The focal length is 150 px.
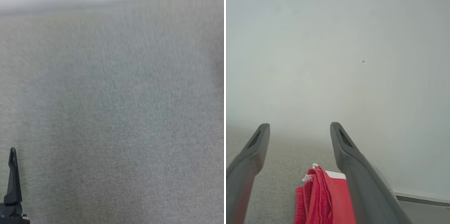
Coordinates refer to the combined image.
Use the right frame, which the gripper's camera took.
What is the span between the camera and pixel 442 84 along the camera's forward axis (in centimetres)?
47.1

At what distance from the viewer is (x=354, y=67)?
0.410 meters

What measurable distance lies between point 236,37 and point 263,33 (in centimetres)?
6.6

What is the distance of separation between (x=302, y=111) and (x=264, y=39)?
0.680 ft

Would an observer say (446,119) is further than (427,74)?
Yes

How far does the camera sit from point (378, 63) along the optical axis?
0.416m

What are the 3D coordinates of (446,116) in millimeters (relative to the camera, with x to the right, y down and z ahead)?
(320, 14, 521)

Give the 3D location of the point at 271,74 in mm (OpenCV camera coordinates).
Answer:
(-173, -100, 380)

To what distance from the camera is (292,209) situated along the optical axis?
216mm

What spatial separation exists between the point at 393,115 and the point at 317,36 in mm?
310

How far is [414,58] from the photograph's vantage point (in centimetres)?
42.7

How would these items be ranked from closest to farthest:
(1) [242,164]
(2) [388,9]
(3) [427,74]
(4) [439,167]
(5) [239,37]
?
1. (1) [242,164]
2. (5) [239,37]
3. (2) [388,9]
4. (3) [427,74]
5. (4) [439,167]

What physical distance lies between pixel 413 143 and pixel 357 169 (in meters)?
0.539

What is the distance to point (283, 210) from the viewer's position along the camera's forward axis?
0.208 m

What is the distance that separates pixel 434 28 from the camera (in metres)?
0.404

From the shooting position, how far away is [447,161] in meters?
0.616

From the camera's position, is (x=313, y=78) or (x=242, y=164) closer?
(x=242, y=164)

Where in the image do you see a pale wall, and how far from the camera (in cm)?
[306, 62], 38.4 cm

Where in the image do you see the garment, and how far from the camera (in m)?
[324, 199], 0.205 m
